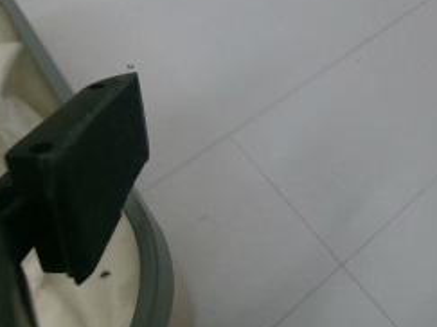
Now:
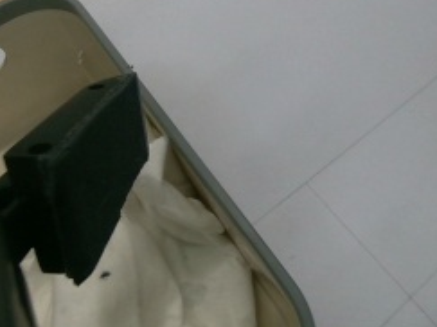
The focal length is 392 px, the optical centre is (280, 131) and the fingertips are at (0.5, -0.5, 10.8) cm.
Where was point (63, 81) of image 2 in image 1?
out of view
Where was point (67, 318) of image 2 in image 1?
out of view
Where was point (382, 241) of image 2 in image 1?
[313, 201]
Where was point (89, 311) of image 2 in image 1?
out of view
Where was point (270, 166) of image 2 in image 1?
[189, 115]
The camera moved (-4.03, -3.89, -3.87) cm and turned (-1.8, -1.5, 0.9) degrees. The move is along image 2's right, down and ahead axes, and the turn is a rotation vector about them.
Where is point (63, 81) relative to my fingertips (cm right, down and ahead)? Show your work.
Match in image 1: out of view, so can't triangulate
Depth ≈ 28.2 cm
Right of the camera = (x - centre x) * depth / focal length = (63 - 280) * 28.2 / 392 = -15.6 cm
Down from the camera = (y - centre y) * depth / focal length = (81 - 131) * 28.2 / 392 = -3.6 cm
Offset = (right, down, depth) - fingertips = (-15.6, -3.6, 28.2) - (0.5, -0.5, 10.8) = (-16.1, -3.1, 17.4) cm
Would the fingertips close on that exact spot? no
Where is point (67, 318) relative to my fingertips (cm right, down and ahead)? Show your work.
Match in image 1: out of view, so can't triangulate
Depth ≈ 17.5 cm
Right of the camera ≈ -9.6 cm
Down from the camera ≈ 8.5 cm
Offset = (right, down, depth) - fingertips = (-9.6, 8.5, 17.5) - (0.5, -0.5, 10.8) = (-10.1, 9.0, 6.7) cm
Would the fingertips close on that exact spot? no
